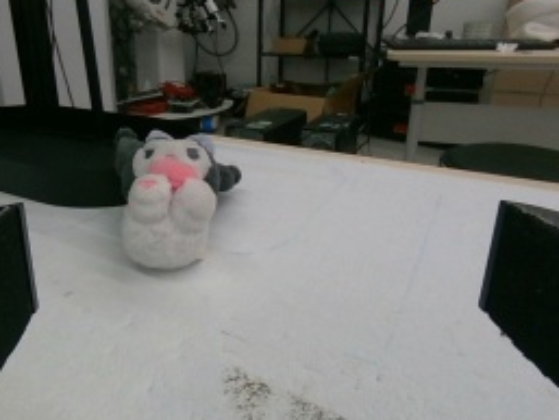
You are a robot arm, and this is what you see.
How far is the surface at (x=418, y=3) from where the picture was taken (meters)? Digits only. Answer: 1.689
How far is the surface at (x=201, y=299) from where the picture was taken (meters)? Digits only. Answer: 0.229
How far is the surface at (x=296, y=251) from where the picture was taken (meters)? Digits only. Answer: 0.278
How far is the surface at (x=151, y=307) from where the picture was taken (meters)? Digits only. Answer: 0.219
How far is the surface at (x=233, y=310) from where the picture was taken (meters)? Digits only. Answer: 0.222
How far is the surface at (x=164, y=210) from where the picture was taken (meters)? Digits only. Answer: 0.228
